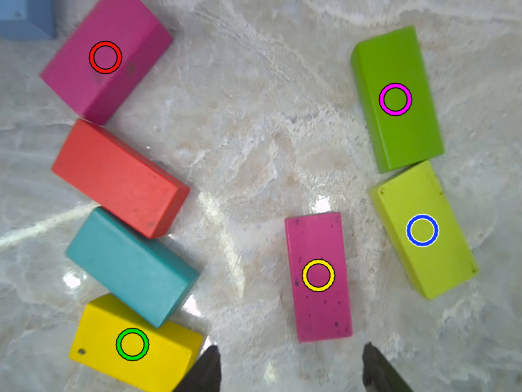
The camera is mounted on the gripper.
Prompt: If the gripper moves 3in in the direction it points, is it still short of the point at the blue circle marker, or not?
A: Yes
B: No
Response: B

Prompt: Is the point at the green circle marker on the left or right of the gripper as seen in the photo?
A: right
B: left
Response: B

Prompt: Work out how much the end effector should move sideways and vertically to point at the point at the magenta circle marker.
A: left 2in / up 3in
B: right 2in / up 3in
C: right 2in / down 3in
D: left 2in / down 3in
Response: B

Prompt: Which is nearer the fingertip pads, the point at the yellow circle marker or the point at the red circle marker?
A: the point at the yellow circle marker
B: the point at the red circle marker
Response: A

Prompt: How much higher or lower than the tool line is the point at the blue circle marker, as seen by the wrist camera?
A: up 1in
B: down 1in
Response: A

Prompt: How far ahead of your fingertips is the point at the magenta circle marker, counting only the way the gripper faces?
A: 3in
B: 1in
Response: A

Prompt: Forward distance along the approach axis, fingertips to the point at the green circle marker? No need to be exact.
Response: 1in

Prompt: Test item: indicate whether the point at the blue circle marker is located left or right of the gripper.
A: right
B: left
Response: A

